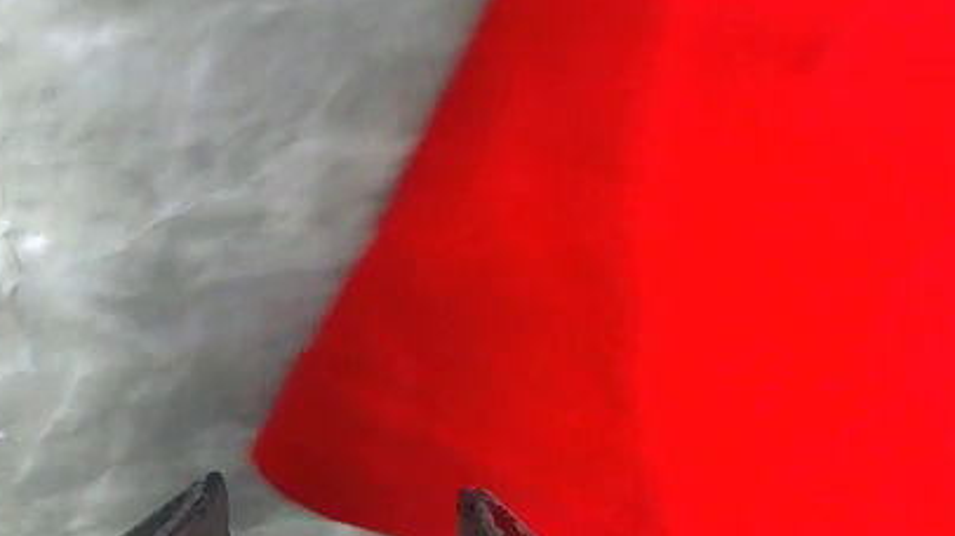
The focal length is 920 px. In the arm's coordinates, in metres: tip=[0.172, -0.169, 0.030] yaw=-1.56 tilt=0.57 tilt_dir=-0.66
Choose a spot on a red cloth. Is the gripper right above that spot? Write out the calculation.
Red cloth: pixel (742, 278)
Spot straight below the gripper: (295, 438)
Error right in the picture ≈ 0.089 m
Error up in the picture ≈ 0.024 m
Picture right, in the arm's axes = (cos(yaw), sin(yaw)) = (cos(-1.56), sin(-1.56)) = (0.011, -1.000)
Picture up, in the arm's axes = (-sin(yaw), cos(yaw)) = (1.000, 0.011)
Move = error right * picture right + error up * picture up = 0.089 * (0.011, -1.000) + 0.024 * (1.000, 0.011) = (0.025, -0.089) m
New position = tip + move = (0.172, -0.169) + (0.025, -0.089) = (0.197, -0.258) m
Distance to move = sqrt(0.025^2 + (-0.089)^2) = 0.092 m
Lined up (within 0.02 m)? 0.092 >= 0.02, so no
